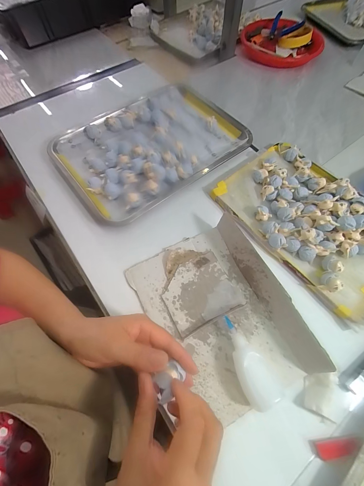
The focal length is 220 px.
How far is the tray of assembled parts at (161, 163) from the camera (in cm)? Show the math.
Opposite edges: (78, 199), (221, 108)
Real span ≈ 34.1 cm
Apparent span = √((221 − 78)² + (199 − 108)²) = 169 px
Distance from the camera = focal length × real span ÷ apparent span = 220 × 34.1 ÷ 169 = 44.4 cm
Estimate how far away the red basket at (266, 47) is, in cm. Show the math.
Opposite edges: (240, 43), (324, 43)
Real span ≈ 23.7 cm
Apparent span = 324 − 240 = 84 px
Distance from the camera = focal length × real span ÷ apparent span = 220 × 23.7 ÷ 84 = 62.1 cm
